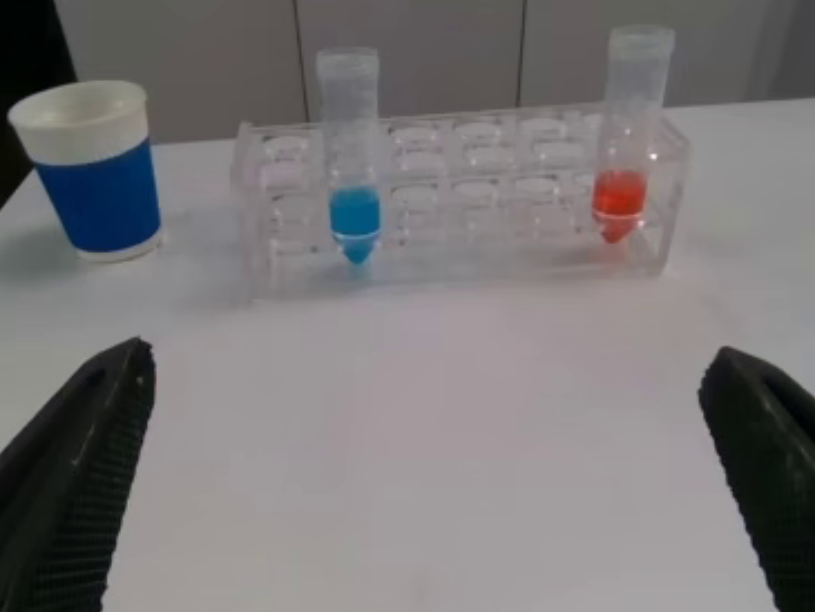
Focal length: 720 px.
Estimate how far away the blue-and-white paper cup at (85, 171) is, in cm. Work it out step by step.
Actual size: about 10.8 cm
Edge pixels: (75, 83), (95, 258)
Size in pixels = sqrt((95 - 75)^2 + (258 - 83)^2) = 176 px
Depth = focal length * actual size / size in pixels = 720 * 10.8 / 176 = 44.2 cm
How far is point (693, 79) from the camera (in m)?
1.123
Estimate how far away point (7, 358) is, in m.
0.388
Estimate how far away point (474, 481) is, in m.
0.300
